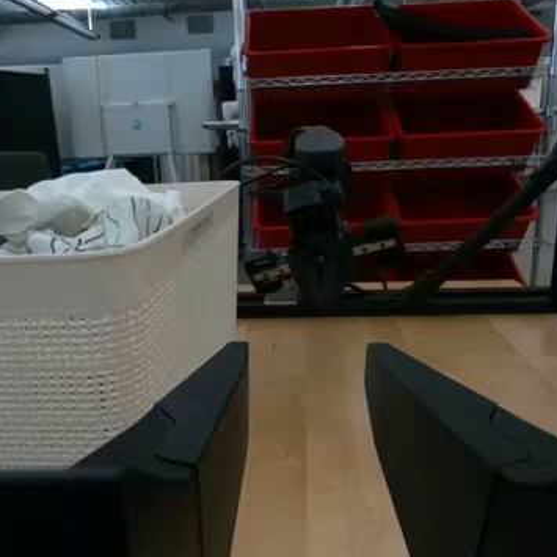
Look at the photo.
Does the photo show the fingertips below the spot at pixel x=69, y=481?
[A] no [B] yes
[A]
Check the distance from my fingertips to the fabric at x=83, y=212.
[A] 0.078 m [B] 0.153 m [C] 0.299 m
[C]
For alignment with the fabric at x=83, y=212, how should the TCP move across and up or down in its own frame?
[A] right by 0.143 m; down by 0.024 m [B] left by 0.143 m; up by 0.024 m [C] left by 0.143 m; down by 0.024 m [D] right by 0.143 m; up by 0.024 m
[C]
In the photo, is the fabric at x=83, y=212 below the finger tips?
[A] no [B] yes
[A]
